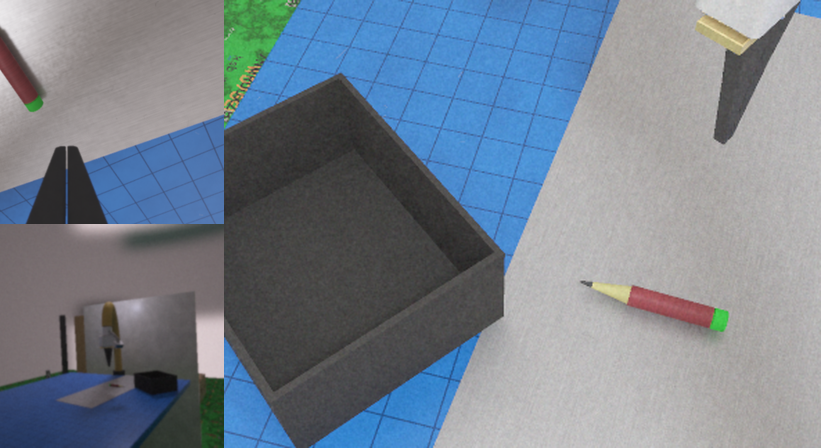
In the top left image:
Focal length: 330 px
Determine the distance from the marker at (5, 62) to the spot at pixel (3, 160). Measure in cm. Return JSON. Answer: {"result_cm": 10.9}
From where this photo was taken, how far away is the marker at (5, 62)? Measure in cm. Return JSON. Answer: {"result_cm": 22.9}
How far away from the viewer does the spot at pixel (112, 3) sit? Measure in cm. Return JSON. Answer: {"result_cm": 22.7}
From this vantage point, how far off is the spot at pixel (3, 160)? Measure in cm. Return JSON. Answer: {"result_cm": 29.9}
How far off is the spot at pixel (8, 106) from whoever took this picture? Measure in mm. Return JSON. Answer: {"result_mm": 266}
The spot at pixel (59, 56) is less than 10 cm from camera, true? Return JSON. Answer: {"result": false}
